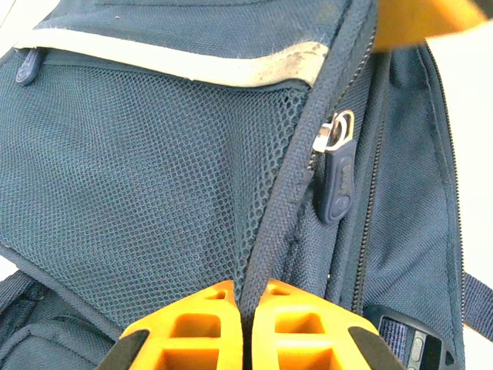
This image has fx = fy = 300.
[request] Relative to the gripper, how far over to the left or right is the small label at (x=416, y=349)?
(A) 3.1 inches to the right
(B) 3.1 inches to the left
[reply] A
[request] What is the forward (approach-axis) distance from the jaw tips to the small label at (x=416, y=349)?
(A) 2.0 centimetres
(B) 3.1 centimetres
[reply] A
